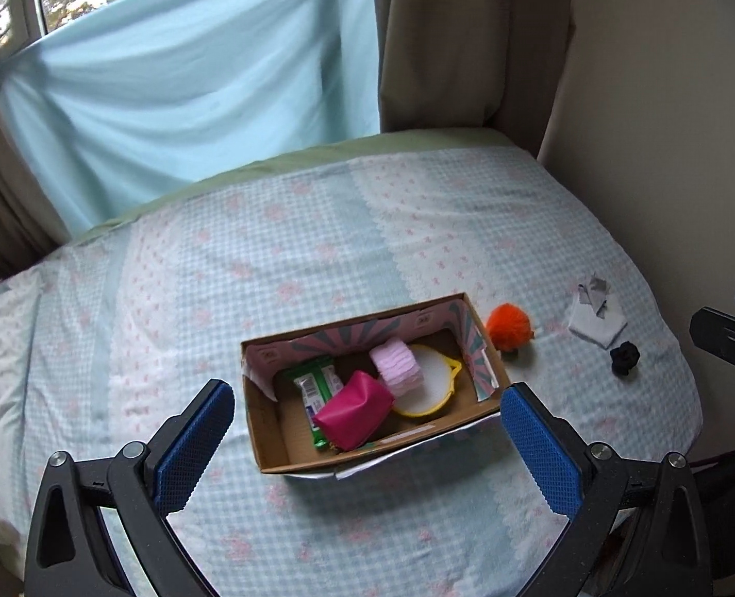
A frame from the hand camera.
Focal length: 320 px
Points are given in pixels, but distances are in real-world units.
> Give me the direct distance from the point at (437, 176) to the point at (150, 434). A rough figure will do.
Straight line: 799 millimetres.
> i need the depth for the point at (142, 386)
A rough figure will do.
I'd estimate 446 millimetres.
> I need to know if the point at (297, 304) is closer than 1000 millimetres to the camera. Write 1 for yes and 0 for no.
1
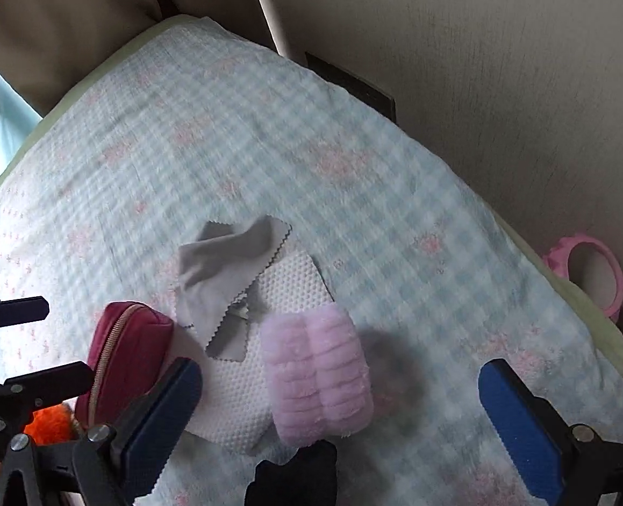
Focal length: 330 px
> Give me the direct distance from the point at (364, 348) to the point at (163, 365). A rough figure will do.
Straight line: 143 millimetres.
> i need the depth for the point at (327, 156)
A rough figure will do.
I'd estimate 252 millimetres.
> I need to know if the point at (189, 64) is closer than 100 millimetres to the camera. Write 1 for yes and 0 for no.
0
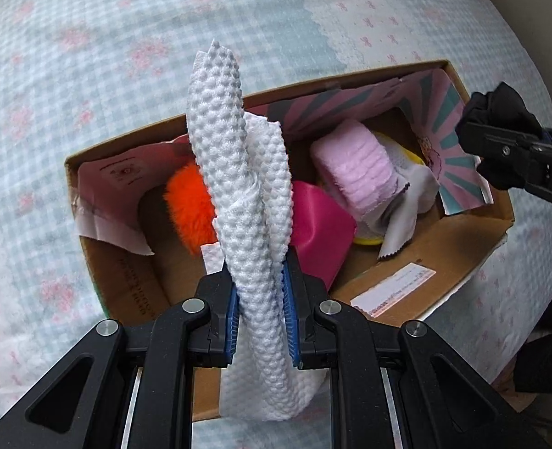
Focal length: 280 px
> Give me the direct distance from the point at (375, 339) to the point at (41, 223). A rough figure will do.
Straight line: 288 millimetres.
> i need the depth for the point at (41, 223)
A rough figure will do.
I'd estimate 205 millimetres.
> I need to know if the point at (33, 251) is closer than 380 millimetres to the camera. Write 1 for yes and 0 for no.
1
